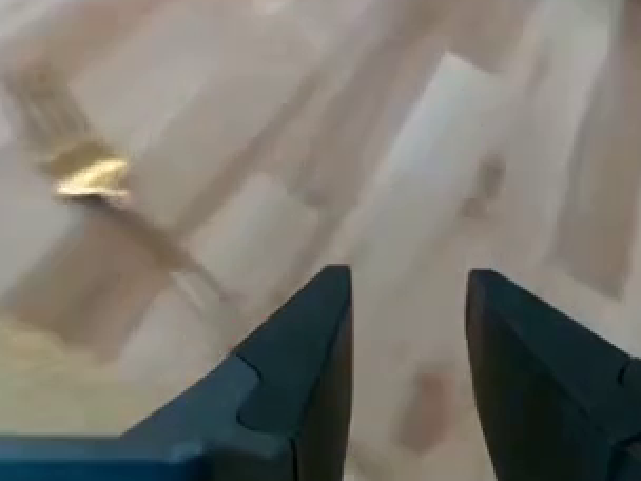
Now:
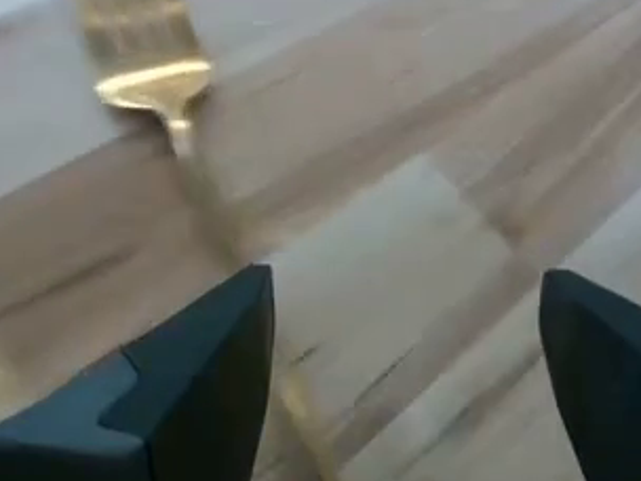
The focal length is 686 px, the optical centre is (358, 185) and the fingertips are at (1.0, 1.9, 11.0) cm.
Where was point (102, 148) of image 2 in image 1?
[74, 222]
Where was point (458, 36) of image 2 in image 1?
[256, 96]
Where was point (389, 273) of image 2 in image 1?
[262, 243]
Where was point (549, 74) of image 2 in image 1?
[314, 105]
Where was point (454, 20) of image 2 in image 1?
[250, 87]
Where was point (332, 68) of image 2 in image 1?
[191, 136]
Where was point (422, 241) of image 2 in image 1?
[275, 221]
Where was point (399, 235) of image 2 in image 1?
[261, 221]
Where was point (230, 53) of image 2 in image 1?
[129, 145]
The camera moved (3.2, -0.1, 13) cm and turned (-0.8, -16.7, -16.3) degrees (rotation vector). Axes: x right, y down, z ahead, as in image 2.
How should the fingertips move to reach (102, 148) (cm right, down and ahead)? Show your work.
In image 1: (74, 222)
Lens distortion: small
With the camera's turn undone = (74, 222) rotated by (0.8, 16.7, 16.3) degrees = (288, 162)
Shift in x = 288 − 102 = 186 px
Pixels from centre = 288 − 358 = -70 px
Depth = (focal length × move right − pixels from centre × move ahead) / shift = (686 × 3.2 − (-70) × 13) / 186 = (2195.2 − (-910)) / 186 = 3105.2 / 186 = 16.7 cm
Right of the camera = (x − centre x) × depth / focal length = (102 − 358) × 16.7 / 686 = -6.2 cm
Down from the camera = (y − centre y) × depth / focal length = (148 − 185) × 16.7 / 686 = -0.9 cm
Offset = (right, down, depth) − fingertips = (-6.2, -0.9, 16.7) − (1.0, 1.9, 11.0) = (-7.2, -2.8, 5.7) cm
Would closing now pinch that exact spot? no
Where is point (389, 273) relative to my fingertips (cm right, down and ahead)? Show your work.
In image 1: (262, 243)
Lens distortion: small
With the camera's turn undone = (262, 243) rotated by (0.8, 16.7, 16.3) degrees = (450, 233)
Shift in x = 450 − 389 = 61 px
Pixels from centre = 450 − 358 = 92 px
Depth = (focal length × move right − pixels from centre × move ahead) / shift = (686 × 3.2 − 92 × 13) / 61 = (2195.2 − 1196) / 61 = 999.2 / 61 = 16.4 cm
Right of the camera = (x − centre x) × depth / focal length = (389 − 358) × 16.4 / 686 = 0.7 cm
Down from the camera = (y − centre y) × depth / focal length = (273 − 185) × 16.4 / 686 = 2.1 cm
Offset = (right, down, depth) − fingertips = (0.7, 2.1, 16.4) − (1.0, 1.9, 11.0) = (-0.3, 0.2, 5.4) cm
Would closing now pinch that exact spot? no
